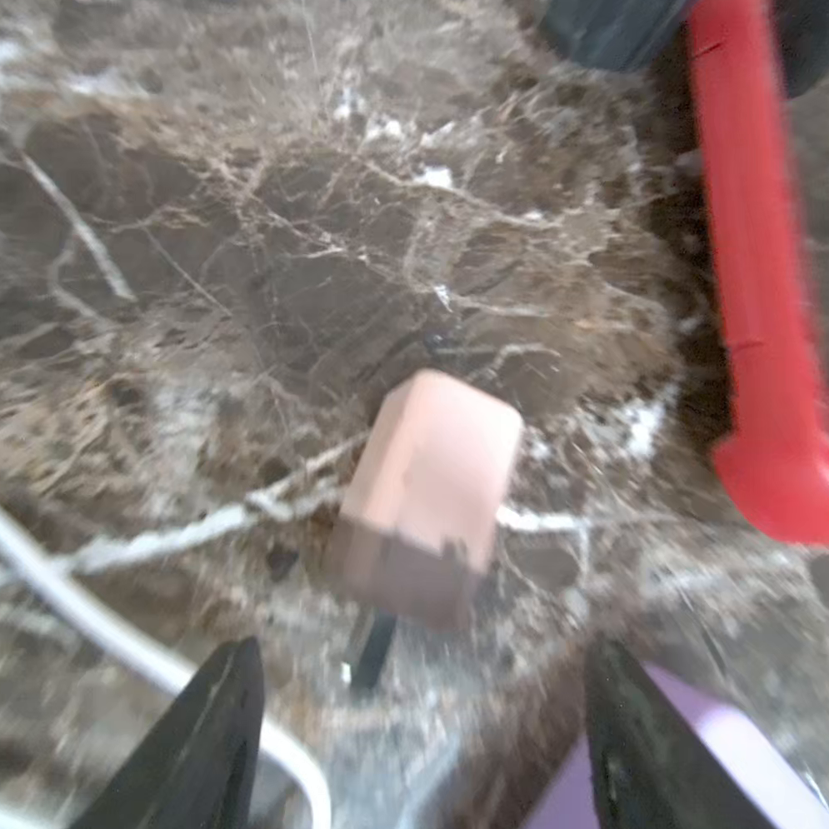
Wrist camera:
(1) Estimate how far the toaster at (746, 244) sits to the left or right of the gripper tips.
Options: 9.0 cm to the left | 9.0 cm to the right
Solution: 9.0 cm to the right
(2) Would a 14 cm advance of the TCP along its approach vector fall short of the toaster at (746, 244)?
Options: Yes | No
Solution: No
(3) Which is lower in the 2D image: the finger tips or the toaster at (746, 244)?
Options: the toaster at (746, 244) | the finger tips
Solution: the finger tips
